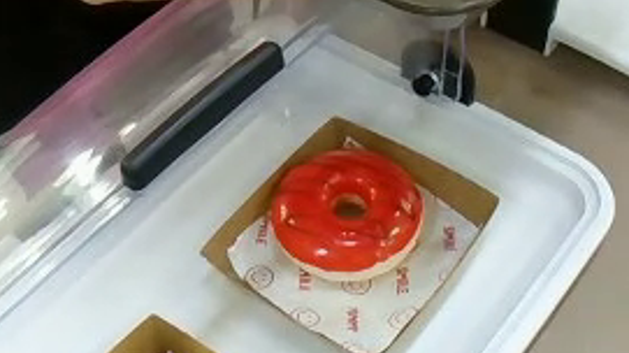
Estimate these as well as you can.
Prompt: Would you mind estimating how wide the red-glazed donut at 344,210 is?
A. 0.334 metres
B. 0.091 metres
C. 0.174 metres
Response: B

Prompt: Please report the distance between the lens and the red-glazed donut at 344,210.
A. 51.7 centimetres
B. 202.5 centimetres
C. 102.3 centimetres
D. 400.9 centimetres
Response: A

